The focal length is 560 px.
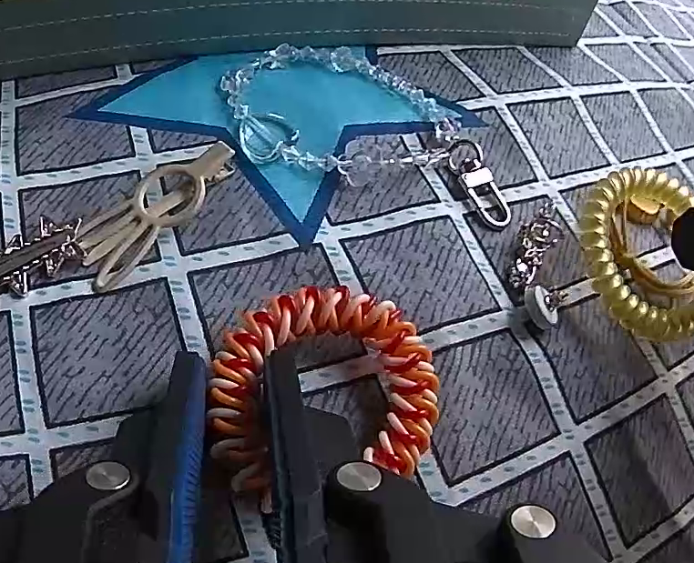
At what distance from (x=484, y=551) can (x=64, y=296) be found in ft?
0.379

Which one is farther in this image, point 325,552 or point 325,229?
point 325,229

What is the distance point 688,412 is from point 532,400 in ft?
0.200

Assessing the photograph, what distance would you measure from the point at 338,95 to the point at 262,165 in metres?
0.044

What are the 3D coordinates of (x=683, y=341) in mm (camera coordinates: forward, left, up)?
(166, -115, -23)

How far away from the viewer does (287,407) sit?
3.83 inches

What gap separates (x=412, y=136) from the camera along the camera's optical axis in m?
0.185

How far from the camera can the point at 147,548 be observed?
0.215ft

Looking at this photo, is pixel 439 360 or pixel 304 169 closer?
pixel 439 360

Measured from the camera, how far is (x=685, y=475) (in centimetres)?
14.1

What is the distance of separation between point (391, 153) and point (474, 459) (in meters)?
0.098

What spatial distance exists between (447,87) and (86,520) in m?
0.189

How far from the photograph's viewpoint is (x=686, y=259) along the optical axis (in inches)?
5.92

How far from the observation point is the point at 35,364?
0.120m

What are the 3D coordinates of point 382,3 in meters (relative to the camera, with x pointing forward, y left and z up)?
(0.191, -0.017, 0.102)

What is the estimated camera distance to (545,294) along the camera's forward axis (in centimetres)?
15.7

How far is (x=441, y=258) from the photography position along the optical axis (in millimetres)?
160

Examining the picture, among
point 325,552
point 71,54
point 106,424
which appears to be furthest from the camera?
point 71,54

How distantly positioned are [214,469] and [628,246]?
15.2 cm

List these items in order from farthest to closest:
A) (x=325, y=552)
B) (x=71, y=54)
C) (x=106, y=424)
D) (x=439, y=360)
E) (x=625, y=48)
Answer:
1. (x=625, y=48)
2. (x=71, y=54)
3. (x=439, y=360)
4. (x=106, y=424)
5. (x=325, y=552)

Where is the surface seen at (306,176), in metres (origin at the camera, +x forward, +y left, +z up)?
(0.167, 0.012, 0.031)

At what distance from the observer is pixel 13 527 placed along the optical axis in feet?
0.209

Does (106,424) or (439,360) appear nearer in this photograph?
(106,424)
